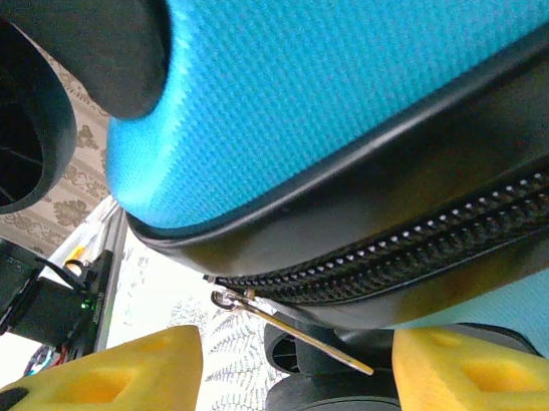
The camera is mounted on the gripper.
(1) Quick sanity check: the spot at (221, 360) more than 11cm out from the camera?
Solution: yes
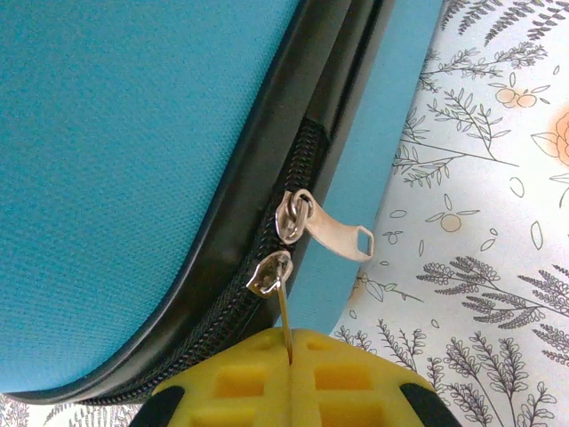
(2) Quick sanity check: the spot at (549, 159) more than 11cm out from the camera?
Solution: yes
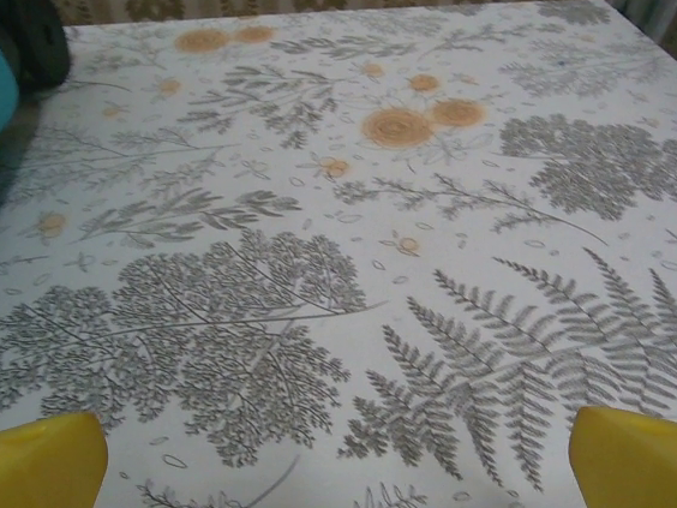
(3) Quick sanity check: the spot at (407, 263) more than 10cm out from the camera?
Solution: yes
